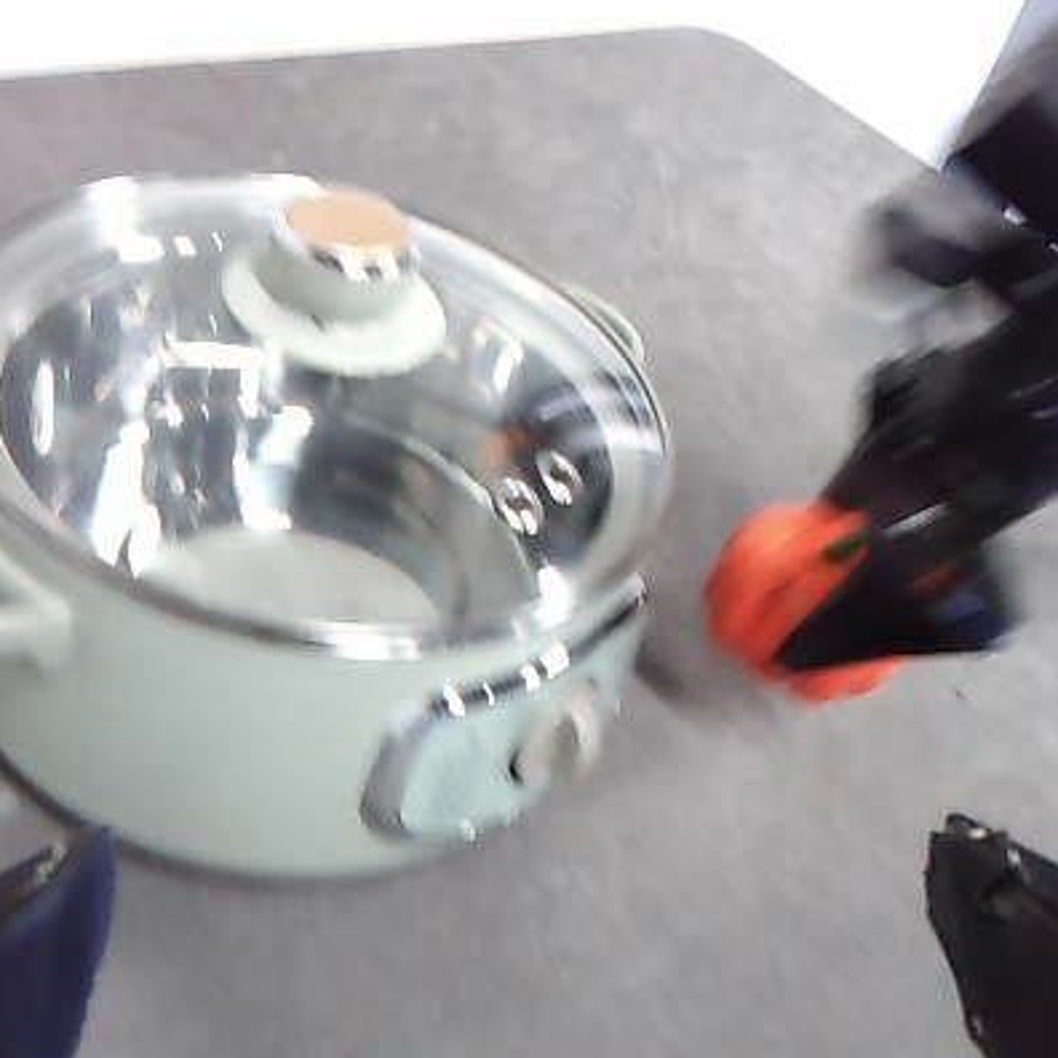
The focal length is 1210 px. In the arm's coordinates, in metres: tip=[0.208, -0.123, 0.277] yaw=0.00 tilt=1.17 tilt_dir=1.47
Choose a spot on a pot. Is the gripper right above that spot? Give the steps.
Pot: at (281, 669)
Where the gripper would land: below the picture
Error right in the picture ~ -0.036 m
Error up in the picture ~ 0.154 m
Picture right, in the arm's axes = (cos(yaw), sin(yaw)) = (cos(0.00), sin(0.00)) = (1.000, 0.000)
Picture up, in the arm's axes = (-sin(yaw), cos(yaw)) = (0.000, 1.000)
Move = error right * picture right + error up * picture up = -0.036 * (1.000, 0.000) + 0.154 * (0.000, 1.000) = (-0.036, 0.154) m
New position = tip + move = (0.208, -0.123) + (-0.036, 0.154) = (0.172, 0.031) m
Length of the move = sqrt((-0.036)**2 + 0.154**2) = 0.158 m
Lined up (within 0.02 m)? 0.158 >= 0.02, so no
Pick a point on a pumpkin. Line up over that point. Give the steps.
Pumpkin: at (802, 597)
Where the gripper would land: below the picture
Error right in the picture ~ 0.149 m
Error up in the picture ~ 0.260 m
Picture right, in the arm's axes = (cos(yaw), sin(yaw)) = (cos(0.00), sin(0.00)) = (1.000, 0.000)
Picture up, in the arm's axes = (-sin(yaw), cos(yaw)) = (0.000, 1.000)
Move = error right * picture right + error up * picture up = 0.149 * (1.000, 0.000) + 0.260 * (0.000, 1.000) = (0.149, 0.260) m
New position = tip + move = (0.208, -0.123) + (0.149, 0.260) = (0.357, 0.137) m
Length of the move = sqrt(0.149**2 + 0.260**2) = 0.300 m
Lined up before the move (within 0.02 m)? 0.300 >= 0.02, so no
